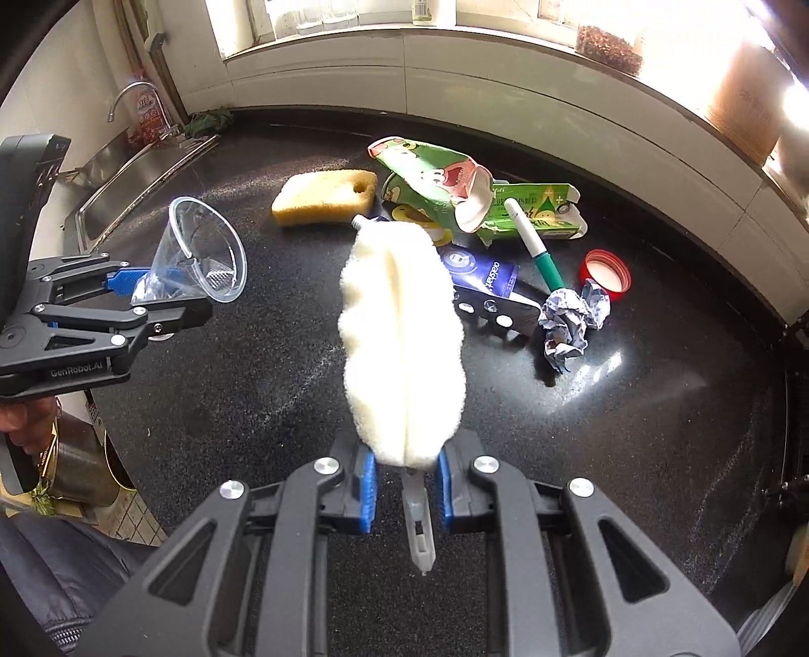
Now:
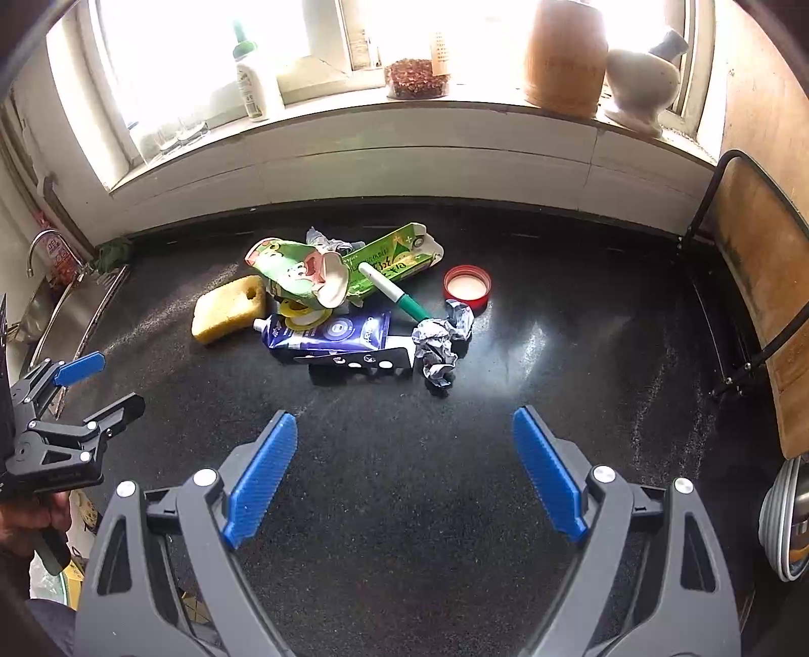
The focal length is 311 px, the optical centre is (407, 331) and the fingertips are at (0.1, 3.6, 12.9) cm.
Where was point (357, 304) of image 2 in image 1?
[485, 242]
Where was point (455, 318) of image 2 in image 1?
[589, 302]
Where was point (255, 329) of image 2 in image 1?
[352, 226]
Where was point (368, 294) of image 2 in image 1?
[503, 237]
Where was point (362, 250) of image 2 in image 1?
[509, 187]
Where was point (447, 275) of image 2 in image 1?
[589, 254]
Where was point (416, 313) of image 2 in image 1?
[552, 278]
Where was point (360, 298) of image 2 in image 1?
[492, 237]
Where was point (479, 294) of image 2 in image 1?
[616, 289]
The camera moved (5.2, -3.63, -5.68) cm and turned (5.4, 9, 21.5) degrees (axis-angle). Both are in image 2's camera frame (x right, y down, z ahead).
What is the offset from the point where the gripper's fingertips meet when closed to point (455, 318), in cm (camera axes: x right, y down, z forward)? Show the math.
Same point in image 1: (589, 302)
Lens distortion: too large to triangulate
Estimated depth ≈ 30.6 cm
Right of the camera = (x − centre x) × depth ÷ focal length = (455 − 407) × 30.6 ÷ 311 = 4.7 cm
Down from the camera = (y − centre y) × depth ÷ focal length = (318 − 331) × 30.6 ÷ 311 = -1.3 cm
Offset = (right, down, depth) − fingertips = (4.7, -1.3, 30.6) − (0.1, 3.6, 12.9) = (4.6, -4.9, 17.7) cm
Between the fingers? no
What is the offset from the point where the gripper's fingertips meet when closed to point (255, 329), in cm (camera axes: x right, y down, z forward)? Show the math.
Same point in image 1: (352, 226)
Lens distortion: too large to triangulate
Estimated depth ≈ 31.4 cm
Right of the camera ≈ -16.7 cm
Down from the camera ≈ -0.1 cm
Offset = (right, down, depth) − fingertips = (-16.7, -0.1, 31.4) − (0.1, 3.6, 12.9) = (-16.8, -3.7, 18.5) cm
Between the fingers? no
